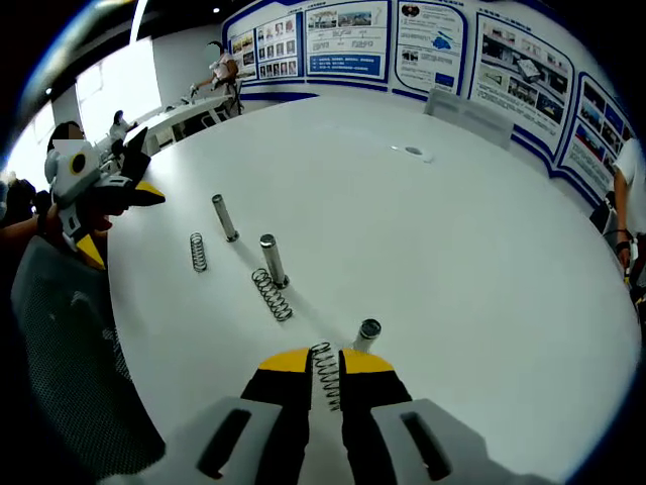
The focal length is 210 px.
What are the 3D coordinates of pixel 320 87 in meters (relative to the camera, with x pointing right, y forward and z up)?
(-0.085, 2.155, 2.073)

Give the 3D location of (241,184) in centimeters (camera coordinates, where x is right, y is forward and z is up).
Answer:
(-13.7, 31.1, 10.4)

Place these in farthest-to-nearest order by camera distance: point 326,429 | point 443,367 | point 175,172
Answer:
1. point 175,172
2. point 443,367
3. point 326,429

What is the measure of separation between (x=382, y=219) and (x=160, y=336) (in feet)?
0.92

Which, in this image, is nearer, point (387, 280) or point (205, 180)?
point (387, 280)

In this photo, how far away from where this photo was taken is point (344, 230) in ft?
0.79

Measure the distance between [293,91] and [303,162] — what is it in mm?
3009

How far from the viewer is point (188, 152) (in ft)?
1.48

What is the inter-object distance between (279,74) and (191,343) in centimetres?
353.0

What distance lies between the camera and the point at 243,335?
158 millimetres

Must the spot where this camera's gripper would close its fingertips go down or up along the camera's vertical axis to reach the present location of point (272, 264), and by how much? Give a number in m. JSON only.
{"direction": "up", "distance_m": 0.050}

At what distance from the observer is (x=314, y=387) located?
133 mm

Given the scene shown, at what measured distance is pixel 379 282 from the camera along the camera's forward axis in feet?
0.64

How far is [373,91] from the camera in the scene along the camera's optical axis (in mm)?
1802

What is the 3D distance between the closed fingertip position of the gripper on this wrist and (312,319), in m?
0.05

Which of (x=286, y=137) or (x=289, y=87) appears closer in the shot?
(x=286, y=137)

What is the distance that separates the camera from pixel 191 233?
0.24 m

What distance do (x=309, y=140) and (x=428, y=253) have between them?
0.36 meters

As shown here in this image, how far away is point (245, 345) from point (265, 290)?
54 millimetres

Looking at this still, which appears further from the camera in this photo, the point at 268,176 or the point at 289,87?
the point at 289,87

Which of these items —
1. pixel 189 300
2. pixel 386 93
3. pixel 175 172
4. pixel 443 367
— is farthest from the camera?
pixel 386 93

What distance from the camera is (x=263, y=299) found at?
182 mm

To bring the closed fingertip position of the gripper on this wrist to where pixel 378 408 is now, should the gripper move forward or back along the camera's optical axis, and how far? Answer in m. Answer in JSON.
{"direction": "back", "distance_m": 0.070}

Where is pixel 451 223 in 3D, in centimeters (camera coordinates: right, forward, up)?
(17.0, 25.3, 3.4)

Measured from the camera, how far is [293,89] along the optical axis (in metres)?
2.40

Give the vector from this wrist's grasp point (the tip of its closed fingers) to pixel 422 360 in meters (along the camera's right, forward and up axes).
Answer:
(0.073, 0.018, -0.028)

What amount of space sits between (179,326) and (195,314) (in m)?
0.02
